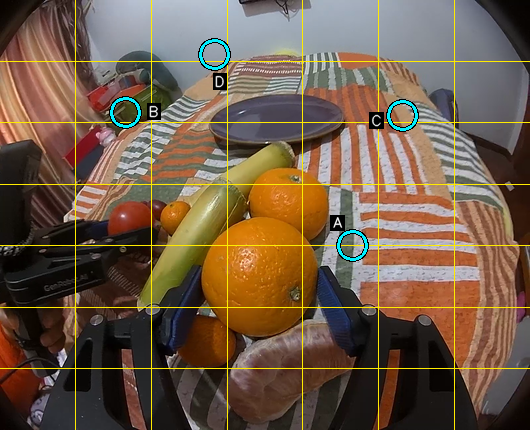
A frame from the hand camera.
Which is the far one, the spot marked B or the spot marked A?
The spot marked B.
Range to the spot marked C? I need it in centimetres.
About 23.6 cm.
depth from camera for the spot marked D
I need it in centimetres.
About 107.2 cm.
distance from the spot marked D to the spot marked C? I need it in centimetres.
About 141.5 cm.
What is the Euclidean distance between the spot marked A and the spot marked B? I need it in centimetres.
About 163.7 cm.
